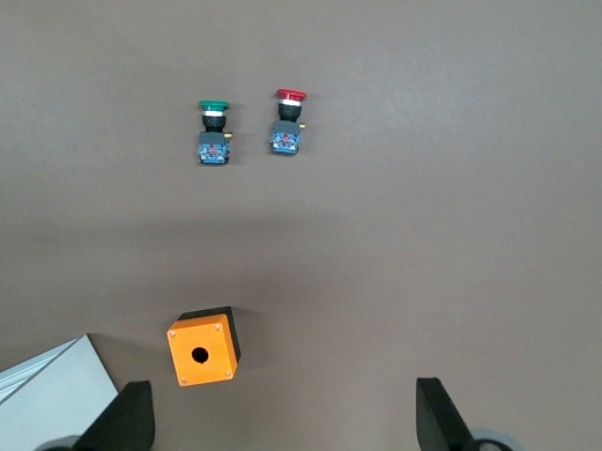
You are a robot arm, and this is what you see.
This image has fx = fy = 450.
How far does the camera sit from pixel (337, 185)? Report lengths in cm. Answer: Approximately 59.4 cm.
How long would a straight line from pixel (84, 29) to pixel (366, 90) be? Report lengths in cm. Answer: Approximately 36.8 cm.
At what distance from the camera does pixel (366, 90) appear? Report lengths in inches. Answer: Approximately 22.5 in.
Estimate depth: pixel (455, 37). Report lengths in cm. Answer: Approximately 55.3 cm.
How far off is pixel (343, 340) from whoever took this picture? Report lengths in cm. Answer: Approximately 63.2 cm.
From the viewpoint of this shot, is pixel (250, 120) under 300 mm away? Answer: No.
